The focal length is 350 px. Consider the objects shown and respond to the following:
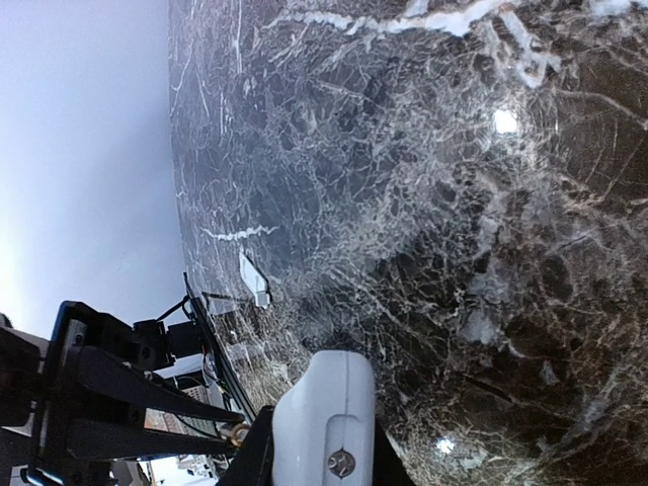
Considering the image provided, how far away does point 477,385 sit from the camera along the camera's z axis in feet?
0.298

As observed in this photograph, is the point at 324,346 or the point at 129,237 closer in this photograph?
the point at 324,346

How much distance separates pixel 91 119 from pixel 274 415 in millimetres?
736

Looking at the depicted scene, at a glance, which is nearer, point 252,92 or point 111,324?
point 111,324

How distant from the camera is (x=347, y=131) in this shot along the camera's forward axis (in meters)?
0.127

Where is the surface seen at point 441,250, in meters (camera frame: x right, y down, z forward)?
(0.037, 0.002, 0.097)

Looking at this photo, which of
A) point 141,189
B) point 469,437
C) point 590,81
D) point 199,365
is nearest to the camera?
point 590,81

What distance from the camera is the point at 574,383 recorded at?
0.062 metres

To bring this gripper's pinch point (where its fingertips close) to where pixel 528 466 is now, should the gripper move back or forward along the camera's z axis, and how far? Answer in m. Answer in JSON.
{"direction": "back", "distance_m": 0.020}

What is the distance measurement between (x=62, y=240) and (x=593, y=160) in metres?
0.814

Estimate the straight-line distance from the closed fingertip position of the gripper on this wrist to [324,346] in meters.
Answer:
0.083

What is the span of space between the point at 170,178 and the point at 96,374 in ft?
2.033

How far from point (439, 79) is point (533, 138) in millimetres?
33

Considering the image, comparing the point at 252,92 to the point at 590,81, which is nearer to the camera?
the point at 590,81

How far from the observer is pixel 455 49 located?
0.254 ft

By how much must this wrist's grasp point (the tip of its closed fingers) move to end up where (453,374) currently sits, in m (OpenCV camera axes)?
(0.044, -0.010, 0.006)

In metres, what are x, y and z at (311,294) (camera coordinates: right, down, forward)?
(-0.002, 0.026, 0.181)

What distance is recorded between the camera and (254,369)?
0.324 m

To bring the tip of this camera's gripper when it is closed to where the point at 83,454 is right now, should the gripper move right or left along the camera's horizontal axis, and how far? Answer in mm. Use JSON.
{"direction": "left", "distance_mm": 102}

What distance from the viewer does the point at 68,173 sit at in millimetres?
585

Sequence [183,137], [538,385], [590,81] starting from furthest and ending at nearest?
[183,137]
[538,385]
[590,81]

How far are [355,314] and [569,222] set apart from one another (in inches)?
3.87

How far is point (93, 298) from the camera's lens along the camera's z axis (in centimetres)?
66.5

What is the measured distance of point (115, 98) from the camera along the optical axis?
1.941ft

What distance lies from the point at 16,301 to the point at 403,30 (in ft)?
2.854

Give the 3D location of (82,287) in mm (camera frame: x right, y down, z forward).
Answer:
(-515, 96, 649)

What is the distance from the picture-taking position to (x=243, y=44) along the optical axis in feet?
0.682
